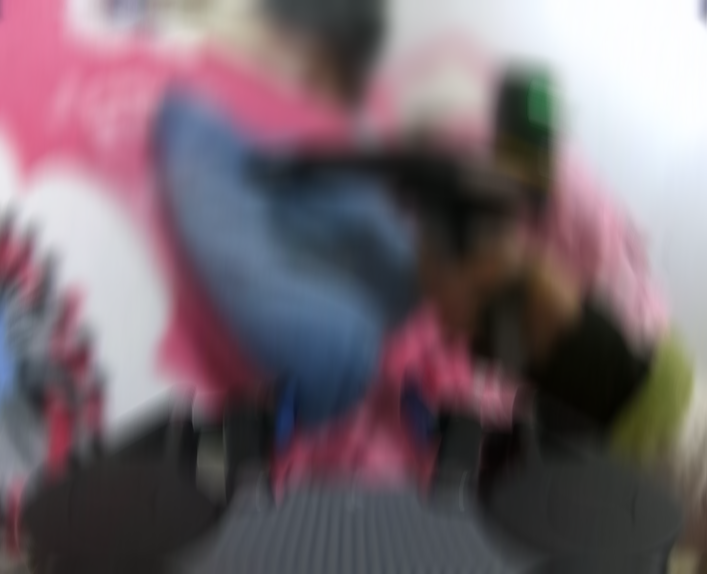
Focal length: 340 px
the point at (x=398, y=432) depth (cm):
24
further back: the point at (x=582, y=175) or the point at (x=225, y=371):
point at (x=582, y=175)
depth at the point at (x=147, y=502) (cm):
5
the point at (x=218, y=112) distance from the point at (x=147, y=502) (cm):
23
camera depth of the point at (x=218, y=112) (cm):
20
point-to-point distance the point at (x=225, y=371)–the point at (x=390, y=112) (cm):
125
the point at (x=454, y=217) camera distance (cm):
18
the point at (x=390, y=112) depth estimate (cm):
117
